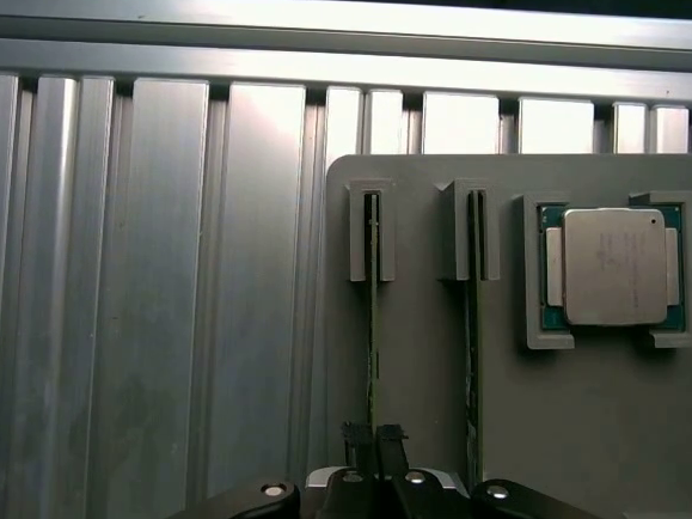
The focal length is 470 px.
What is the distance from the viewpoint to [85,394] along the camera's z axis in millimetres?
188

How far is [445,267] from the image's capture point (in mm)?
178

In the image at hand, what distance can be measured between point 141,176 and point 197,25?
0.067 m

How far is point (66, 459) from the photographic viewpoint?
18.7cm

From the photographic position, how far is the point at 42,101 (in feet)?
0.633

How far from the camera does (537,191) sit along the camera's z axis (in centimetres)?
17.7

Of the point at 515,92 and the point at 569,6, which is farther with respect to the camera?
the point at 569,6

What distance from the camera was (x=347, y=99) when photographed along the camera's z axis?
7.62 inches

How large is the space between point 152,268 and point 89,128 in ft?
0.210

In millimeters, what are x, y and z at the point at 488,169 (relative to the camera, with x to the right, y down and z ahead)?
(57, -36, 187)

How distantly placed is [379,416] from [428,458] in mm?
25

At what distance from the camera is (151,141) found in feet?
0.631

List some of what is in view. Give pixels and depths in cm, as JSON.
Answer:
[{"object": "flat grey plastic holder", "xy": [423, 372], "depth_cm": 18.2}, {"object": "square silver processor", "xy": [614, 264], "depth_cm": 17.0}, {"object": "thin green ram stick", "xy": [373, 324], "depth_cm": 16.5}]

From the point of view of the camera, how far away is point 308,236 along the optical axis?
0.190 m

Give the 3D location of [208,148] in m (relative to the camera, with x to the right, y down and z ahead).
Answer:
(-0.056, -0.045, 0.193)

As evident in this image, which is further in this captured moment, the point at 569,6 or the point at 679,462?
the point at 569,6

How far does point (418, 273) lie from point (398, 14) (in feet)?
0.354
